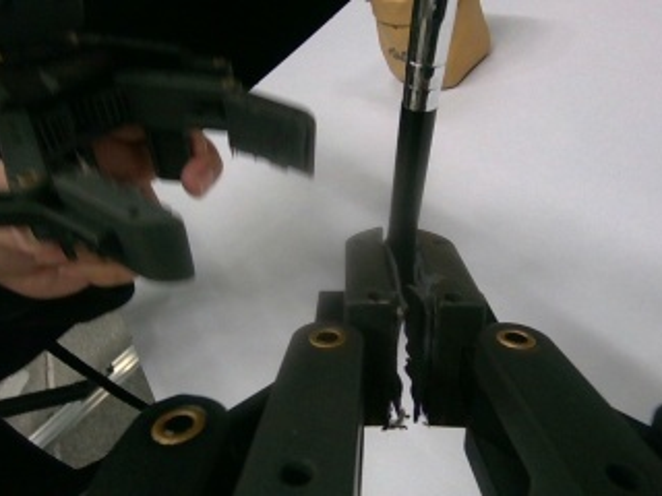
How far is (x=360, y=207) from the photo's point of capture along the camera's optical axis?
1.022 ft

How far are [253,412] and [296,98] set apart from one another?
0.427m

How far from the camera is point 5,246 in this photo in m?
0.208

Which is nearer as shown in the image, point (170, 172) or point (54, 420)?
point (170, 172)

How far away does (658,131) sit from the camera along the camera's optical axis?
0.233 meters

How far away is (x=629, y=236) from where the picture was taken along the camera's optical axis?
0.679ft

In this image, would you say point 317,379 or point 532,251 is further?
point 532,251

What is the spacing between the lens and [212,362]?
29.3cm

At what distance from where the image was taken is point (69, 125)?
176mm

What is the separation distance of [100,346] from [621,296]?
1.616 m

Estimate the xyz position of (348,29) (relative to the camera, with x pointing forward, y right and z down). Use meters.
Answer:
(0.492, 0.020, -0.240)

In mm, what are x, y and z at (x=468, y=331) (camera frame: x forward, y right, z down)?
(76, 24, 14)

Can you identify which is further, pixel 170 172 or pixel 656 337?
pixel 170 172

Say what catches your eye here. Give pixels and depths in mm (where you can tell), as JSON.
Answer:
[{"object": "cup", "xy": [462, 36], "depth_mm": 316}, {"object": "stick", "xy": [410, 156]}]

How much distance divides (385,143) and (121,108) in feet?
0.666

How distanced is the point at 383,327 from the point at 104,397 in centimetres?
151.1

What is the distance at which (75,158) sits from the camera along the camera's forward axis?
0.600ft

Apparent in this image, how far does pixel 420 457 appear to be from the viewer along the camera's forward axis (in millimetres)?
196
